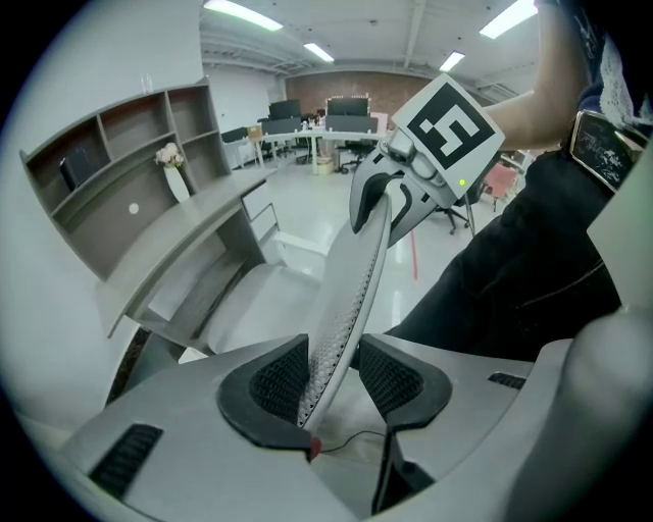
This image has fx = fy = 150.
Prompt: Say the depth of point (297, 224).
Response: 165.0 centimetres, roughly.

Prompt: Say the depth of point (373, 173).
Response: 16.6 centimetres, roughly.

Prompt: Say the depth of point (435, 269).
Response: 116.6 centimetres, roughly.

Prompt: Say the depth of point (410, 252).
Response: 129.8 centimetres, roughly.

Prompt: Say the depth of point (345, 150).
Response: 292.6 centimetres, roughly.

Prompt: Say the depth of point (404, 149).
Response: 11.4 centimetres, roughly.

